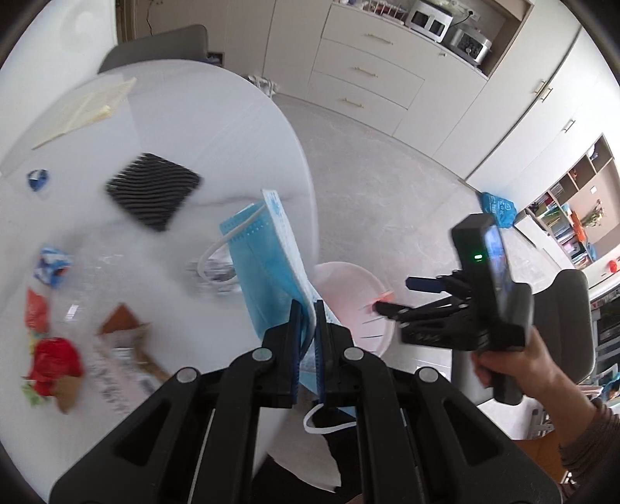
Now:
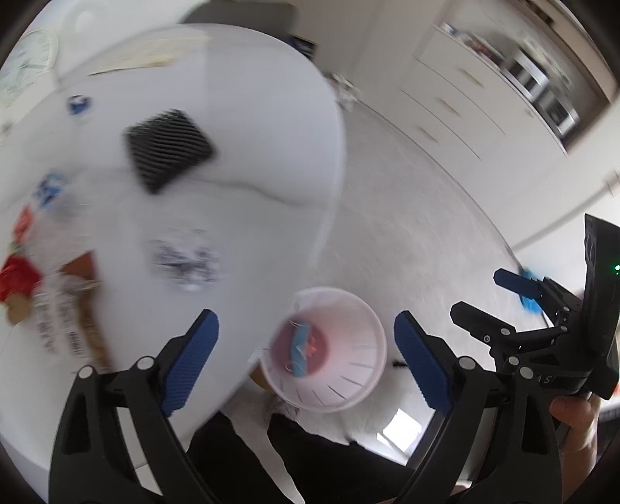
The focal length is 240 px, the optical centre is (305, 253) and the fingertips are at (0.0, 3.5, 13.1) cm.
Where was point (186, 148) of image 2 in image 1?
[176, 183]
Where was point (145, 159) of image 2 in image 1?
[141, 204]
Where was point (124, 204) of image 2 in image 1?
[136, 249]
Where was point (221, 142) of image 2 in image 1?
[198, 169]
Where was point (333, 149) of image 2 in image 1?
[293, 143]
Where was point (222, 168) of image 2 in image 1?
[210, 190]
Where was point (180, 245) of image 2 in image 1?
[222, 257]
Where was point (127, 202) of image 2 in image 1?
[139, 247]
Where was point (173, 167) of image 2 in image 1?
[172, 202]
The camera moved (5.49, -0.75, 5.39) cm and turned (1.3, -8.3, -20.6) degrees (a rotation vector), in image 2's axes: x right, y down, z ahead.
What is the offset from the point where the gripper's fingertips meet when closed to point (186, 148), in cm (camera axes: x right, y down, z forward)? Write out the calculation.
In image 1: (176, 183)
Lens distortion: too large to triangulate
Depth ≈ 24.6 cm
Right of the camera ≈ -14.4 cm
Down from the camera ≈ -12.8 cm
From the fingertips = (right, down, depth) - fingertips = (-14.4, -12.8, 24.6) - (0.0, 3.5, 13.1) = (-14.4, -16.3, 11.5) cm
Between the fingers? no
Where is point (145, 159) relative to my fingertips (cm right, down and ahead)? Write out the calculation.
In image 1: (141, 204)
Lens distortion: too large to triangulate
Depth ≈ 22.9 cm
Right of the camera ≈ -19.7 cm
Down from the camera ≈ -11.5 cm
From the fingertips = (right, down, depth) - fingertips = (-19.7, -11.5, 22.9) - (0.0, 3.5, 13.1) = (-19.7, -15.0, 9.8) cm
Between the fingers? no
